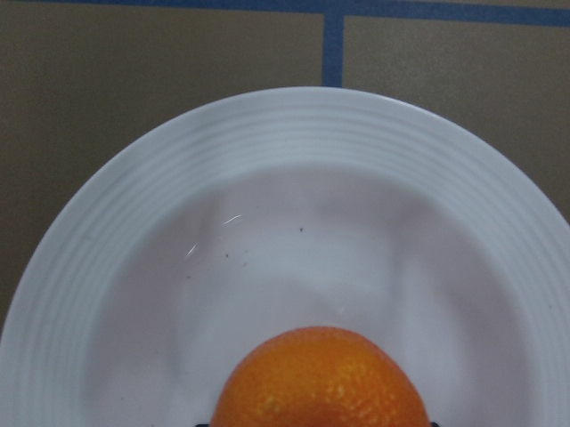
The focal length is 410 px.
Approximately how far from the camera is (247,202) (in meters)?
0.161

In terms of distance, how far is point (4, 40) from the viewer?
20.4 cm

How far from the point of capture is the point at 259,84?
0.199m

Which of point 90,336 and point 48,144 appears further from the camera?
point 48,144

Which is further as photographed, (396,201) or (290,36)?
(290,36)

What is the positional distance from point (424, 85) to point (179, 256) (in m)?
0.139

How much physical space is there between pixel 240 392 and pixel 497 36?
0.201 m

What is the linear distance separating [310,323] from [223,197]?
0.063 m

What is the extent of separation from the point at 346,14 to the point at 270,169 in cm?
10.2

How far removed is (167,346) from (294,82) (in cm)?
13.2

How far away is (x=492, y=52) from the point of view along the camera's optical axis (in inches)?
7.98

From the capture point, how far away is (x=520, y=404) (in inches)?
5.74

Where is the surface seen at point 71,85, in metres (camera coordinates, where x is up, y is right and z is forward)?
(0.063, -0.103, 0.199)

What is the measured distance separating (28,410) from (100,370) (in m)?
0.024

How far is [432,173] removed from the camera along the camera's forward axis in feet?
0.514

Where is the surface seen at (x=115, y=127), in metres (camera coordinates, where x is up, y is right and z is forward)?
(0.042, -0.080, 0.195)

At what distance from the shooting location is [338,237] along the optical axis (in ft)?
0.550

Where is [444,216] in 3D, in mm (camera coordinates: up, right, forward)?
(0, 60, 157)

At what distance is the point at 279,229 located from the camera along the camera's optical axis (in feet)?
0.558

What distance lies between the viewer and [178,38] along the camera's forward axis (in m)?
0.204

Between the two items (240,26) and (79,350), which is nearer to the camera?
(79,350)
